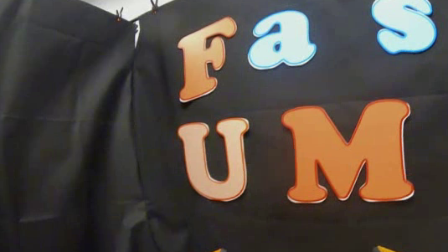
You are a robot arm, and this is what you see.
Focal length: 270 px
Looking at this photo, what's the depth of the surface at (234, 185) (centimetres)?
92.1 cm
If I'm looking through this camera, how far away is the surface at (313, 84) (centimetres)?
77.9 cm
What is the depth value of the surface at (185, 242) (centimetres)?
107.4 cm
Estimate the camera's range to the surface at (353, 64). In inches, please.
28.0 in
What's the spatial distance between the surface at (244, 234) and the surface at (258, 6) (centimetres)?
93.4 cm
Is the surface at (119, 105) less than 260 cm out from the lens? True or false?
True
